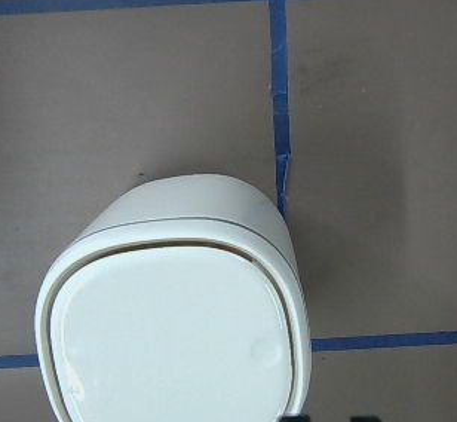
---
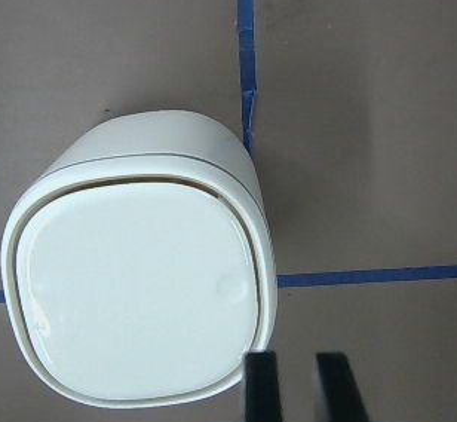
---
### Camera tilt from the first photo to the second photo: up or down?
Down.

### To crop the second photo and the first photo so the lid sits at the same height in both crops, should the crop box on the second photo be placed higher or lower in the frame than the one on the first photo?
Higher.

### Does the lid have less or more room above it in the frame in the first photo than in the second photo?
More.

